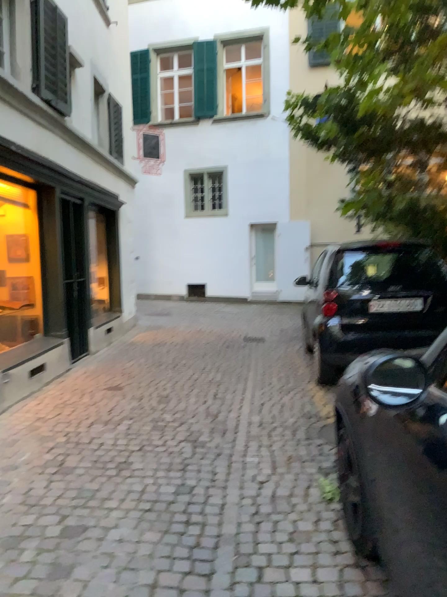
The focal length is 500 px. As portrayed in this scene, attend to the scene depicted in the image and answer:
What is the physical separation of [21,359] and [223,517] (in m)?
2.92

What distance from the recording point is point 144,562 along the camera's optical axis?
2211 millimetres

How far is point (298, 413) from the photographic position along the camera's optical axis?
4207mm

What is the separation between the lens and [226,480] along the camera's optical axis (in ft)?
9.78

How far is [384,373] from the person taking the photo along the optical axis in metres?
1.43

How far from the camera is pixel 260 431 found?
3801mm

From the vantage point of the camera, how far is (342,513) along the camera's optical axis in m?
2.53

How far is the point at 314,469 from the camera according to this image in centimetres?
310

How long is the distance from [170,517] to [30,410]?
7.07 ft

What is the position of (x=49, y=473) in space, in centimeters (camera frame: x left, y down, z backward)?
(108, 112, -307)

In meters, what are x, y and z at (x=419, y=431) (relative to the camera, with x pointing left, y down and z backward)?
(-0.55, 0.39, -1.38)

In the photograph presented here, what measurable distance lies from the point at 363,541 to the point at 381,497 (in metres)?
0.58

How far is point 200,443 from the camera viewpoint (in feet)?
11.7

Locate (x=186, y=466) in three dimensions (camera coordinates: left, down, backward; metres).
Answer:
(0.23, 1.12, -3.17)

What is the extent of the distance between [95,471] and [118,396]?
5.32ft

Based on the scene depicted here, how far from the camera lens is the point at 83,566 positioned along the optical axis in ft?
7.13
